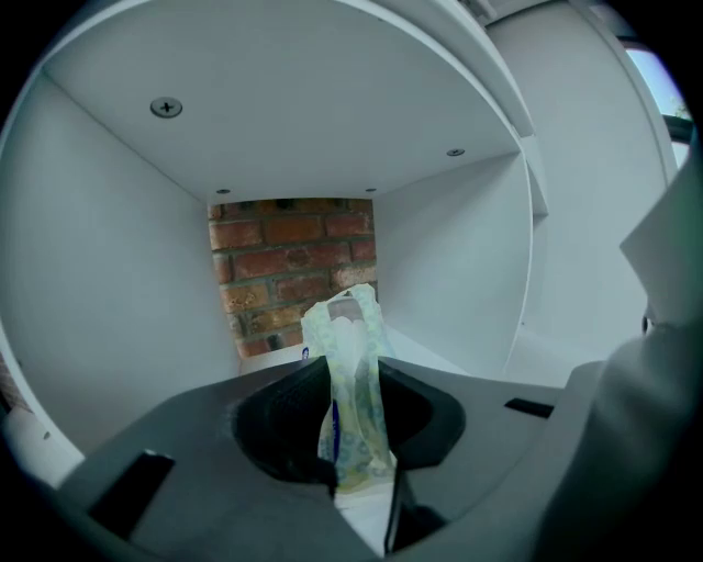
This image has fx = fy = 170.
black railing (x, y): black railing not found
